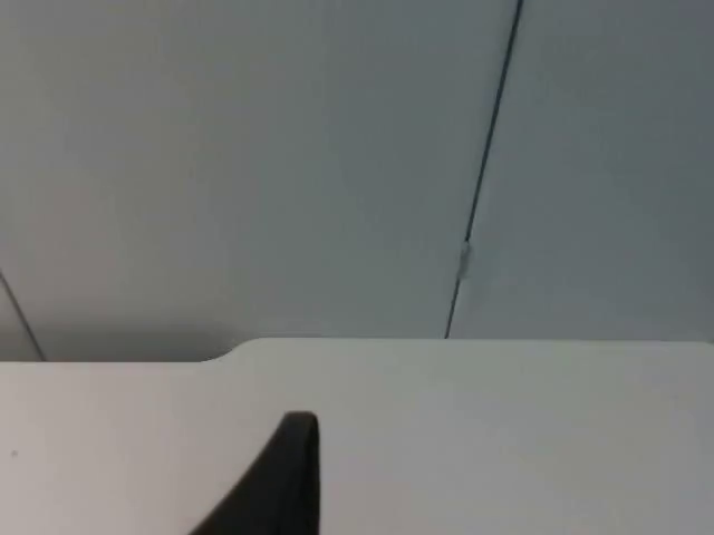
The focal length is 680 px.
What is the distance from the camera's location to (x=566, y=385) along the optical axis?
654 mm

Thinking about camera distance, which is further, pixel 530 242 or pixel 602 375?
pixel 602 375

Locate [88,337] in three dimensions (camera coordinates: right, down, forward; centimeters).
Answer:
(-27.0, 5.1, 69.2)

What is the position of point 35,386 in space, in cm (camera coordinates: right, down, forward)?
(-29.7, 9.2, 63.6)

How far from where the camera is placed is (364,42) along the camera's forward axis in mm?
455

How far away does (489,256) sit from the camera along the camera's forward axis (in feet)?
1.993

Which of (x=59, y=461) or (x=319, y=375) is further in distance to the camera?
(x=319, y=375)

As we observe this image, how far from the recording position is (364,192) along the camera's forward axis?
551mm

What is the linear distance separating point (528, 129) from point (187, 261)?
1.023 feet

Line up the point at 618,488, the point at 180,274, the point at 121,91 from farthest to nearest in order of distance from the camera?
the point at 180,274
the point at 618,488
the point at 121,91

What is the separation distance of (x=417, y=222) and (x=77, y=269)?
0.309 m

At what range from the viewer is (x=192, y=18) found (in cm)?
44.3

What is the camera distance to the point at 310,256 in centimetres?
60.7

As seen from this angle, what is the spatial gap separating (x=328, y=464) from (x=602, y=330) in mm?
310

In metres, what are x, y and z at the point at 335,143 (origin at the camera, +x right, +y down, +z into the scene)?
(-0.015, -0.109, 0.515)

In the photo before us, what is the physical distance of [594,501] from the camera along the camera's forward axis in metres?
0.566

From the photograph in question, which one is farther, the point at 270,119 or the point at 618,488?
the point at 618,488

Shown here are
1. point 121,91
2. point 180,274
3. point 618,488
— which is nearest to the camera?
point 121,91

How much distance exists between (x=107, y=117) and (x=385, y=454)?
352 millimetres

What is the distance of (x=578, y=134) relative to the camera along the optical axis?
1.671ft

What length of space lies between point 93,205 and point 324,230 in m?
0.190

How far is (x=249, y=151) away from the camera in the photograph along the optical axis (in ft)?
1.709

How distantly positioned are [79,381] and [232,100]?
0.318 m
